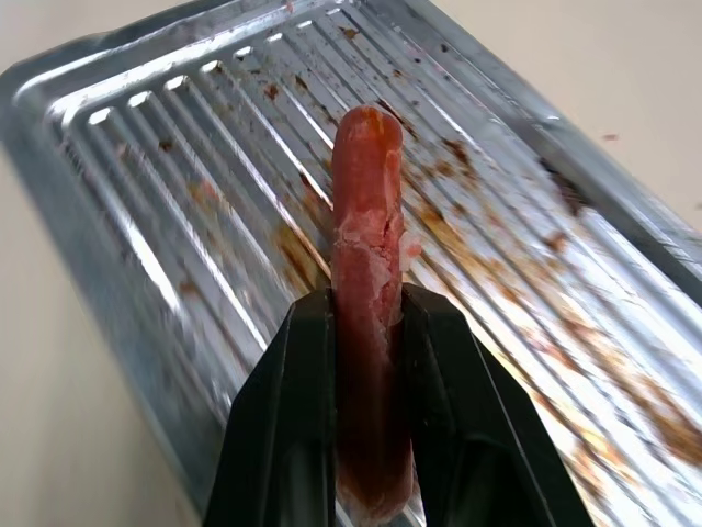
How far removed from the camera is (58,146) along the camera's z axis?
0.134 m

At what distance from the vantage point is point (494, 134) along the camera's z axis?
143 millimetres

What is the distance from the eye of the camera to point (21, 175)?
0.129 meters

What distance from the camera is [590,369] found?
0.117m

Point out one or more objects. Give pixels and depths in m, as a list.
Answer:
- sausage (366,295): 0.083 m

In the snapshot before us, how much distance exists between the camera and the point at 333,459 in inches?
2.30

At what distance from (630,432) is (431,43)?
0.139 meters

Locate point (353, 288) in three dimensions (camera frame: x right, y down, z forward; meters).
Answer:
(0.002, 0.005, 0.084)

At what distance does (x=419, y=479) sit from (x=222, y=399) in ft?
0.180

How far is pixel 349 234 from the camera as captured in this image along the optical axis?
0.295ft

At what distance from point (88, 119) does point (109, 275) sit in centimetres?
5.7

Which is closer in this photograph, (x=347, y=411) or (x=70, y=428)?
(x=347, y=411)

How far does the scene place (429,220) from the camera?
13.2 centimetres

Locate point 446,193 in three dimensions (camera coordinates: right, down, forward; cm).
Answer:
(3.2, -2.1, 13.5)

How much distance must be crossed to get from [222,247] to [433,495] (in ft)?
0.280

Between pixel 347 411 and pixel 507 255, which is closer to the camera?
pixel 347 411

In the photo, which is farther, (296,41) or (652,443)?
(296,41)

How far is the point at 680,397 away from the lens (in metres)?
0.115
